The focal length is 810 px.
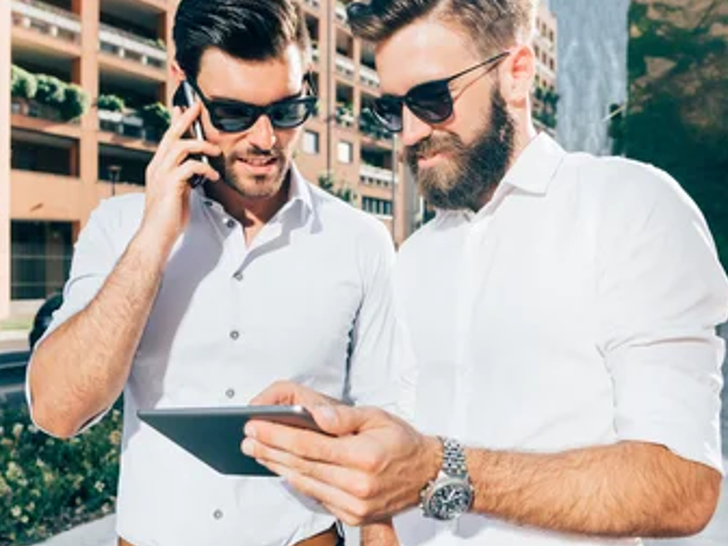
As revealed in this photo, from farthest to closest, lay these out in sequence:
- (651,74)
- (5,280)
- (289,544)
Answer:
1. (651,74)
2. (5,280)
3. (289,544)

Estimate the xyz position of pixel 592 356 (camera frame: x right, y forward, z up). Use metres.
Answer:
(0.46, 1.64, -0.17)

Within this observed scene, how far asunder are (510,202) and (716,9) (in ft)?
111

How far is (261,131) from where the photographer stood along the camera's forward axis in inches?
90.9

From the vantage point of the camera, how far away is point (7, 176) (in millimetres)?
26518

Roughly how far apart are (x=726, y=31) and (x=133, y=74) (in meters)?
23.9

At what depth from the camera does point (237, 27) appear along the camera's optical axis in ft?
7.56

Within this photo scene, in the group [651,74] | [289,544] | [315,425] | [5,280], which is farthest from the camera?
[651,74]

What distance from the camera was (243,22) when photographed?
7.53 ft

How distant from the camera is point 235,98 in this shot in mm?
2316

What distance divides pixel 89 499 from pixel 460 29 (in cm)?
560

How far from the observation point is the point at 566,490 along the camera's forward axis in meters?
1.38

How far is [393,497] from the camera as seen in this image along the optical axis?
1.29 meters

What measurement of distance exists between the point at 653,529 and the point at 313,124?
4615cm

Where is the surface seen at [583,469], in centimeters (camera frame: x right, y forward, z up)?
(38, 139, -34)

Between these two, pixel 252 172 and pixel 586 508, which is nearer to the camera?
pixel 586 508

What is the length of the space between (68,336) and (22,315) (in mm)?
28359

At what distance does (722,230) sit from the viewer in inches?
1173

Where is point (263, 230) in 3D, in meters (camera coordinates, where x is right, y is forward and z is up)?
(-0.30, 2.41, 0.13)

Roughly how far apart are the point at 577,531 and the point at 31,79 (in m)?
30.2

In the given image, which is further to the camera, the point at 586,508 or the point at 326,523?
the point at 326,523

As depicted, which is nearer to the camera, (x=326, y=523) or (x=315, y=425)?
(x=315, y=425)

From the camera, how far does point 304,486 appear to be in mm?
1262
